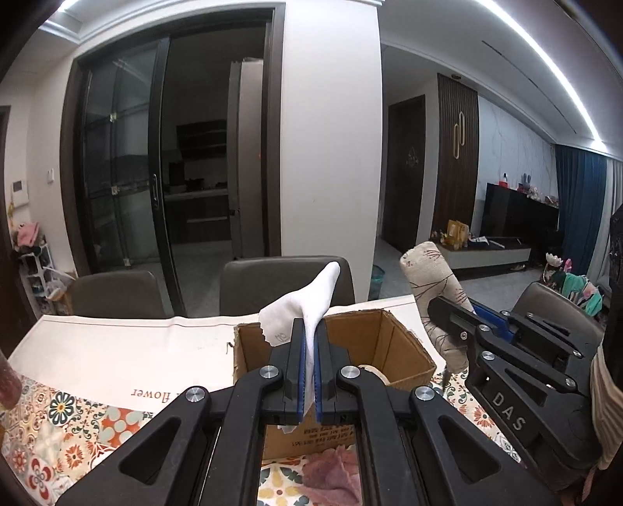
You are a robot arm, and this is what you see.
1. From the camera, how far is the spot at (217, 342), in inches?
Its depth is about 19.1 inches.
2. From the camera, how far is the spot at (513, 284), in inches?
Its depth is about 86.4 inches.
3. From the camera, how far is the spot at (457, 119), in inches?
Its depth is about 73.1 inches.
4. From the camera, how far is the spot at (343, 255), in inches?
Its depth is about 57.5 inches.
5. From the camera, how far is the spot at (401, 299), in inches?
Its depth is about 25.9 inches.
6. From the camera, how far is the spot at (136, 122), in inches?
Its depth is about 38.4 inches.
